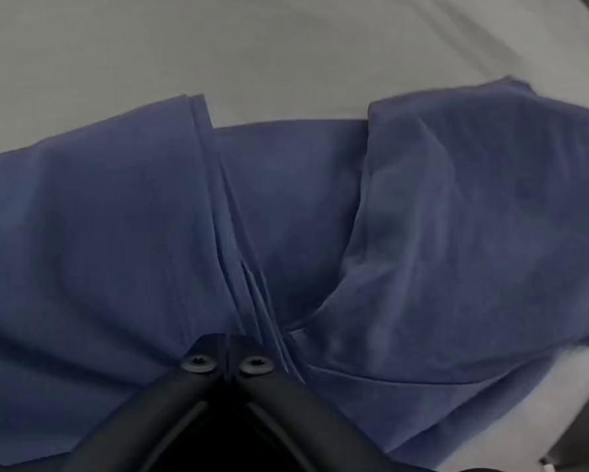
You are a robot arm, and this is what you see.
Checking: how far is the surface at <262, 431> from my camera right now?
Relative to the camera, the surface at <262, 431> sits at a depth of 7.8 cm.
Report the depth value at the surface at <321, 116>.
From the viewpoint of this photo, the surface at <321, 116> is 19.7 cm away.
From where the camera sits, does the surface at <299, 110> lie nearer than the surface at <447, 447>?
No
Find the depth of the surface at <554, 69>.
Relative to the camera, the surface at <554, 69> sits at a depth of 36.7 cm.
The surface at <160, 392> vs the surface at <495, 54>, which is nearer the lens?
In the depth comparison of the surface at <160, 392> and the surface at <495, 54>, the closer one is the surface at <160, 392>.
Can you estimate how far the surface at <554, 69> is from the surface at <299, 110>?
The segment joining the surface at <299, 110> and the surface at <554, 69> has a length of 39.0 cm.
